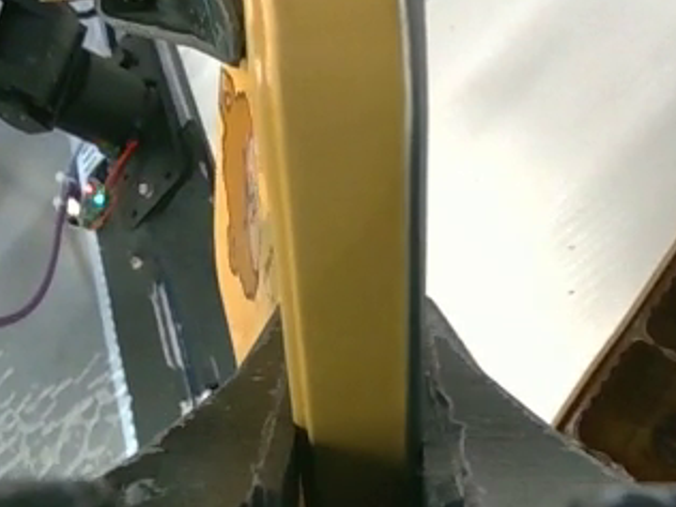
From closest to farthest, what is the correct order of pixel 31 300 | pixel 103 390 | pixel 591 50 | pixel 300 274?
pixel 300 274 < pixel 591 50 < pixel 103 390 < pixel 31 300

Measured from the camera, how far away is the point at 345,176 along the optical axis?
0.257 feet

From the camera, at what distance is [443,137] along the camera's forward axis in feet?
1.582

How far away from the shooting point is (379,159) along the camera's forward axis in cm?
7.8

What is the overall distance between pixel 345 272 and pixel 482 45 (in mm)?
423

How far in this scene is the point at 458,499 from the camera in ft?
0.234

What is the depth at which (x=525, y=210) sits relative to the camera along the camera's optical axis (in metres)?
0.429

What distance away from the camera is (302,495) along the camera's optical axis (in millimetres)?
85

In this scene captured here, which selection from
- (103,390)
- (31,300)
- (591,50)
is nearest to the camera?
(591,50)

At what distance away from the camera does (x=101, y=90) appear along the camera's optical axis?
2.180 feet

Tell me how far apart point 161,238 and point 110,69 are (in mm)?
136

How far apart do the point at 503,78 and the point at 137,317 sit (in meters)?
0.299

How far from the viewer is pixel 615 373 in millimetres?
313

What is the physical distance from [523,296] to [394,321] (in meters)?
0.340

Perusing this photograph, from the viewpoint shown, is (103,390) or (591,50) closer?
(591,50)

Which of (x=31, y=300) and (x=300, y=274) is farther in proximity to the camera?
(x=31, y=300)

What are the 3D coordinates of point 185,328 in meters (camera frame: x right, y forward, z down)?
(-0.094, 0.584, 0.046)

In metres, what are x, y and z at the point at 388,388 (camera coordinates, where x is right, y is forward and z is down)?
(0.005, 0.088, 0.013)

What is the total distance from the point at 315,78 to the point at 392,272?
1.9 centimetres

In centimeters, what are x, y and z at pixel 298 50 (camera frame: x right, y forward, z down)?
(-0.3, 7.4, -1.6)

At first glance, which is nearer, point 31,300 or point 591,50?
point 591,50

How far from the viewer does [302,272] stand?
82mm

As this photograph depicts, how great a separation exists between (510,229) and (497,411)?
345 millimetres
